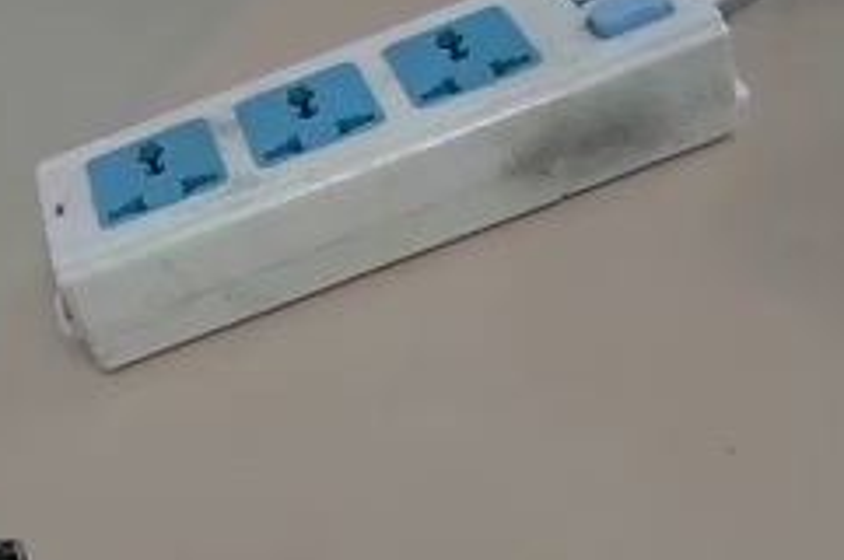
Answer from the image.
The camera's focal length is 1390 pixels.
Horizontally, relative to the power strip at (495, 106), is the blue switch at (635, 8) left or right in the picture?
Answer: right
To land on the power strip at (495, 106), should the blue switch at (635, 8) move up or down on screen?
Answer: down
